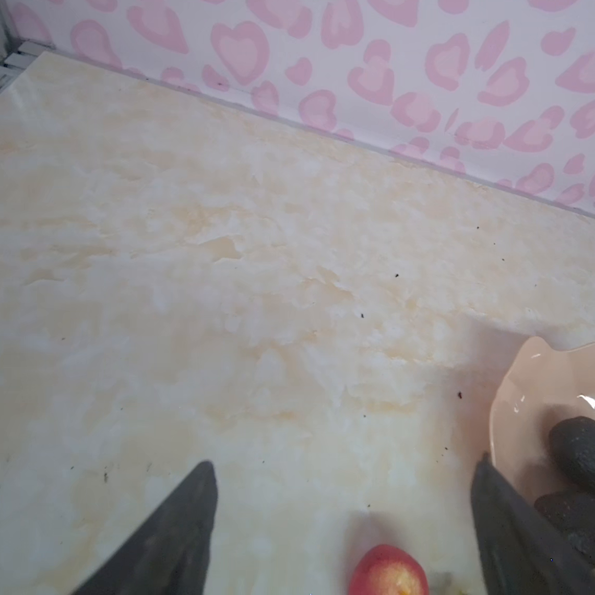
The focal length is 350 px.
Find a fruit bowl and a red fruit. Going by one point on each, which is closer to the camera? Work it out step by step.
Fruit bowl: at (558, 384), depth ≈ 35.7 cm
Red fruit: at (387, 572), depth ≈ 22.4 cm
Compare the depths: 22.4 < 35.7
Closer to the camera: red fruit
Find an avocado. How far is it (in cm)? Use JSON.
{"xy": [589, 452], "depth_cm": 30.2}
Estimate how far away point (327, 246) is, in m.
0.41
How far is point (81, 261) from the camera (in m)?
0.31
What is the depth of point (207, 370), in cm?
29.8
